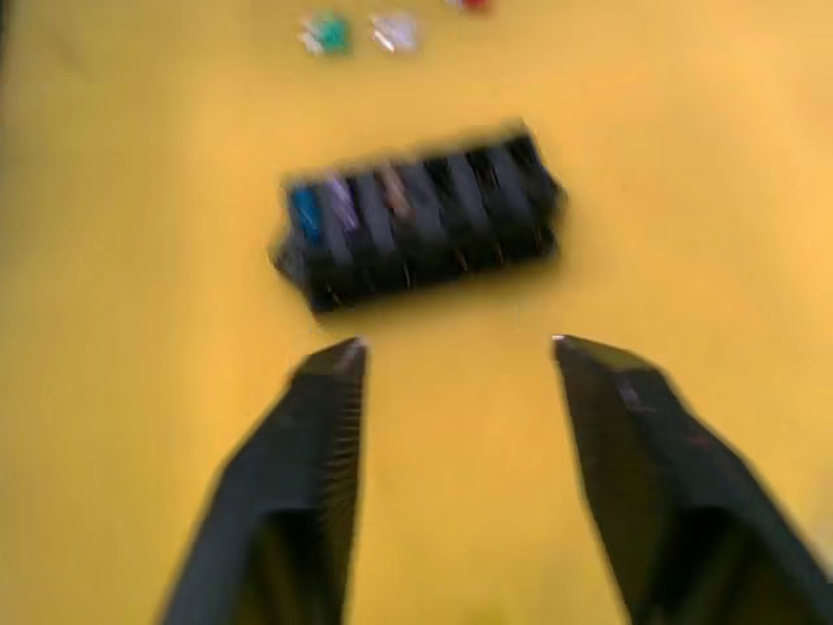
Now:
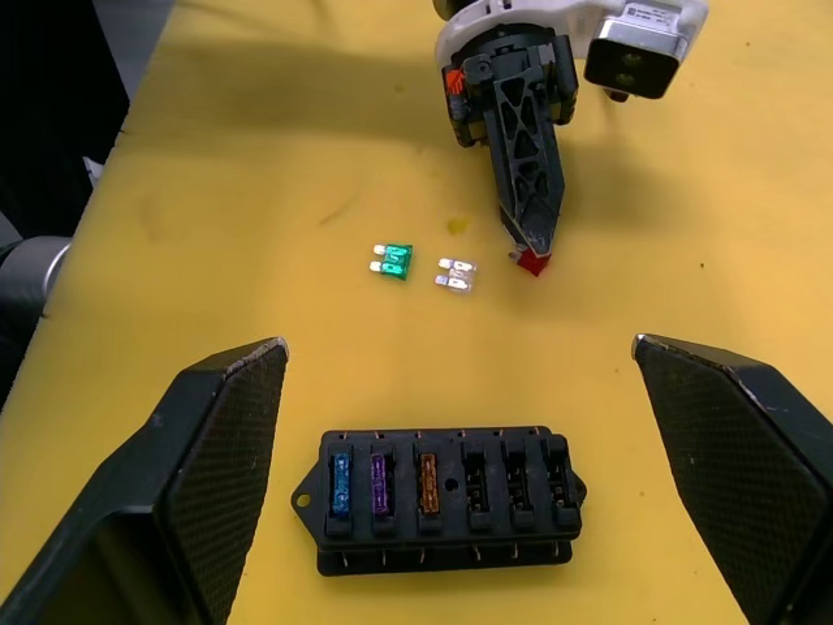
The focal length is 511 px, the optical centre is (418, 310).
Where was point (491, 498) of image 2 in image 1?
[463, 200]
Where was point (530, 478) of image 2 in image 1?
[499, 173]
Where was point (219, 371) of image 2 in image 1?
on the gripper
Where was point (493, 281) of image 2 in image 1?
[437, 30]
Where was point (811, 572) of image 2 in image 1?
on the gripper
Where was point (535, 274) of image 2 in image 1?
[479, 8]
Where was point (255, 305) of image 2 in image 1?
[197, 104]
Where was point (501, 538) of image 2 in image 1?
[480, 233]
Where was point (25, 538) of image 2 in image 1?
[34, 345]
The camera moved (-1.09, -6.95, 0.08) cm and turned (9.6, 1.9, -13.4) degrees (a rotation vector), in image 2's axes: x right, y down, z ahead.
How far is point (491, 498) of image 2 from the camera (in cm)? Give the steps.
Same point in image 1: (463, 200)
Lens distortion: small
Corrected for the turn = (463, 200) rotated by (-9.6, -1.9, 13.4) degrees = (459, 298)
Shift in y = 298 − 498 = -200 px
Pixels from centre = 298 − 310 = -12 px
Depth = (focal length × move down − pixels from centre × move ahead) / shift = (511 × (-6.95) − (-12) × 0.08) / (-200) = (-3551.45 − (-0.96)) / (-200) = -3550.49 / (-200) = 17.8 cm
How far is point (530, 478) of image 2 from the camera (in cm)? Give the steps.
Same point in image 1: (499, 173)
Lens distortion: small
Corrected for the turn = (499, 173) rotated by (-9.6, -1.9, 13.4) degrees = (499, 281)
Shift in y = 281 − 478 = -197 px
Pixels from centre = 281 − 310 = -29 px
Depth = (focal length × move down − pixels from centre × move ahead) / shift = (511 × (-6.95) − (-29) × 0.08) / (-197) = (-3551.45 − (-2.32)) / (-197) = -3549.13 / (-197) = 18.0 cm
